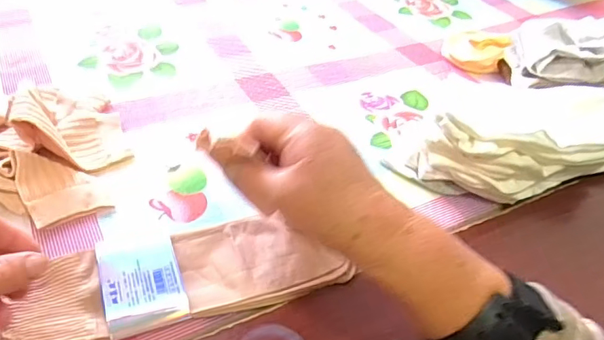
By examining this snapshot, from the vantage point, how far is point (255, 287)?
370 millimetres

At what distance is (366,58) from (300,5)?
6.33 inches

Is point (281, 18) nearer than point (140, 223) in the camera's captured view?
No

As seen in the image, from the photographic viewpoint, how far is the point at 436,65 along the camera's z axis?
0.665m

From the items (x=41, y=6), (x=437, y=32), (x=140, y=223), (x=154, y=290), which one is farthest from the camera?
(x=437, y=32)

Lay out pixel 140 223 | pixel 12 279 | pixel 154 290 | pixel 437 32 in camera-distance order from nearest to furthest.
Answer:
pixel 12 279 < pixel 154 290 < pixel 140 223 < pixel 437 32

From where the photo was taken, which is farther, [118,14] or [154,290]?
[118,14]

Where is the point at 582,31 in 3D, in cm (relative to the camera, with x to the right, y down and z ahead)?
(31.3, -15.6, 57.6)

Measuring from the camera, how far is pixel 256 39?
659 mm

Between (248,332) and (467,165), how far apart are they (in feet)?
0.801

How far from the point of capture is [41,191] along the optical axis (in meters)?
0.397

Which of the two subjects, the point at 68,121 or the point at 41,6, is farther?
the point at 41,6

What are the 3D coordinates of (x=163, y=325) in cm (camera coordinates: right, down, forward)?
(-9.4, 10.5, 34.0)

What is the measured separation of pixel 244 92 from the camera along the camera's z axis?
0.557 m

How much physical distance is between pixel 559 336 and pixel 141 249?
267 mm

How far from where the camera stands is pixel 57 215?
0.391m

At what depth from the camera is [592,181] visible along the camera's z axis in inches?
21.67

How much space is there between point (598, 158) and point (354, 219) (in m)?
0.318

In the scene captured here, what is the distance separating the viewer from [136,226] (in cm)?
40.4

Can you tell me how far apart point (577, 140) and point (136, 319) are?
41.3 centimetres

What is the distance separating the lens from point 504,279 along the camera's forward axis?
0.291m

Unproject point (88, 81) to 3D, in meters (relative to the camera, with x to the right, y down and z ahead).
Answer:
(-0.237, -0.098, 0.530)

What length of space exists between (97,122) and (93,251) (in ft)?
0.535
